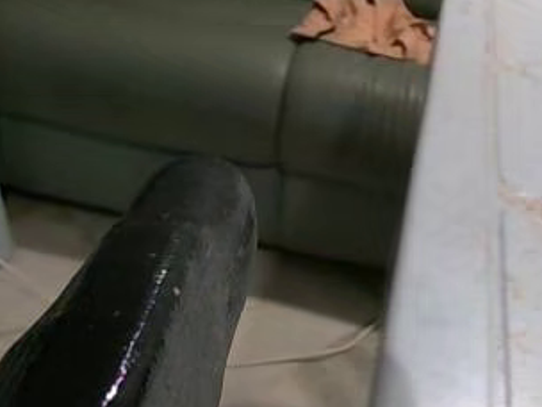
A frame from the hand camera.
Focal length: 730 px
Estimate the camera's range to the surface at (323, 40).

45.1 inches

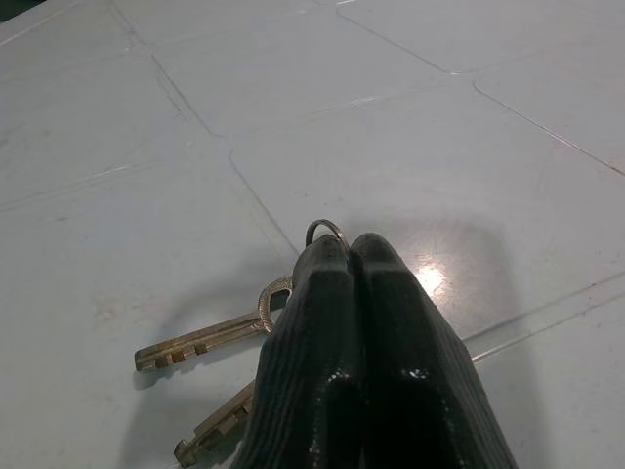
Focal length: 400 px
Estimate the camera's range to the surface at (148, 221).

5.0 inches

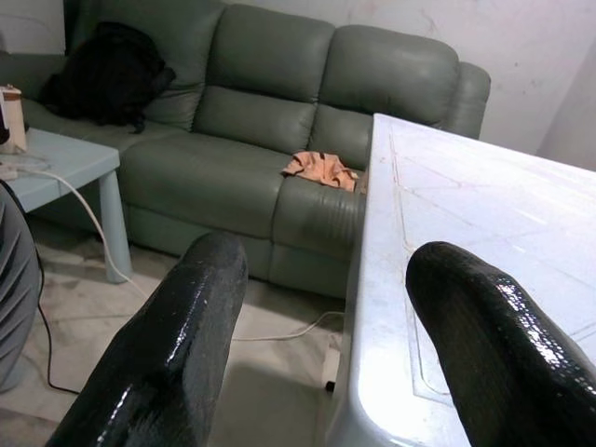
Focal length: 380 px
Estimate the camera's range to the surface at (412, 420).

6.6 inches

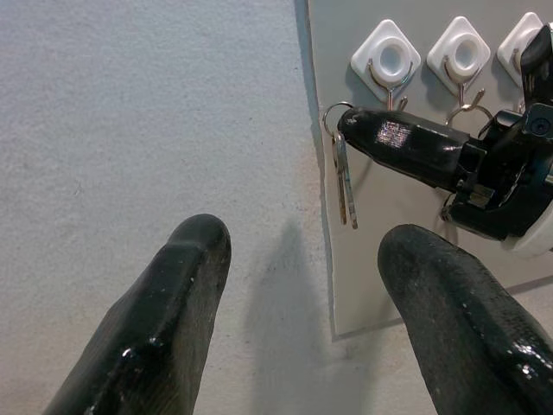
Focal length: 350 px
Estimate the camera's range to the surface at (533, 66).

6.8 inches

